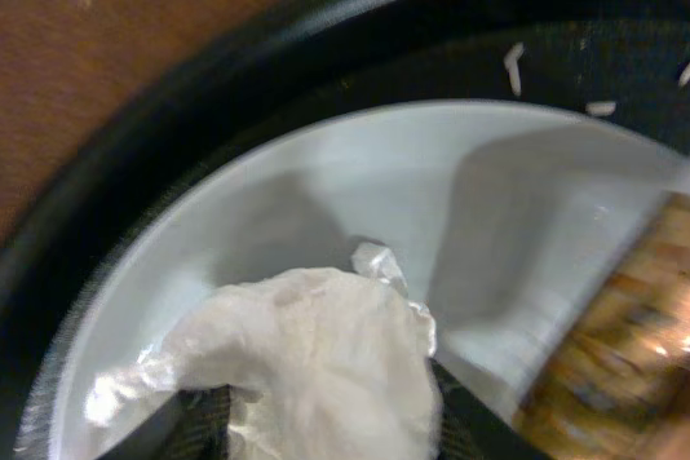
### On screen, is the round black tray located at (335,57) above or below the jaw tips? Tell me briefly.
In the 2D image, the round black tray located at (335,57) is above the jaw tips.

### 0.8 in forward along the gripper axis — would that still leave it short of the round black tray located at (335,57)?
yes

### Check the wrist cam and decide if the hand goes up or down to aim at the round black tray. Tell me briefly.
Up, toward the round black tray.

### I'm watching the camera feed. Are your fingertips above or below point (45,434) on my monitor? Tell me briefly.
In the image, the fingertips are above point (45,434).

